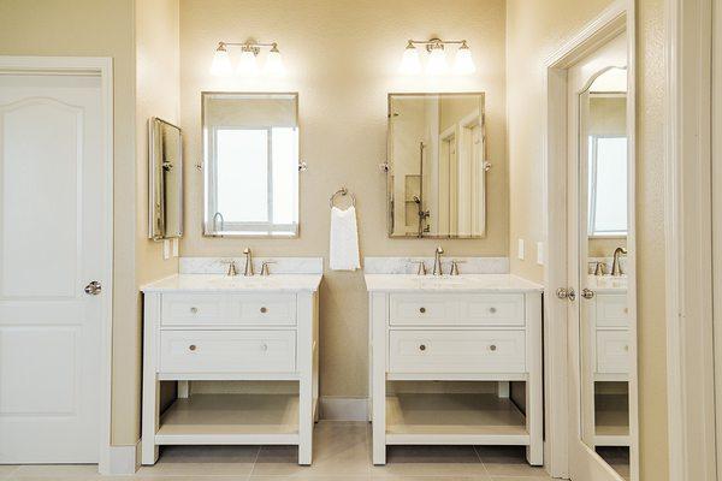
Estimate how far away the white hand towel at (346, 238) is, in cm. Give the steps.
Opposite edges: (348, 206), (348, 270)
Physical size ≈ 39.4 cm
Apparent size = 270 − 206 = 64 px
Focal length ≈ 530 px
Distance = focal length × physical size / apparent size = 530 × 39.4 / 64 = 326.3 cm
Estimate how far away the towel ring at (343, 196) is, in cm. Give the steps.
Opposite edges: (328, 200), (355, 200)
Physical size ≈ 17.0 cm
Apparent size = 355 − 328 = 27 px
Distance = focal length × physical size / apparent size = 530 × 17.0 / 27 = 333.7 cm
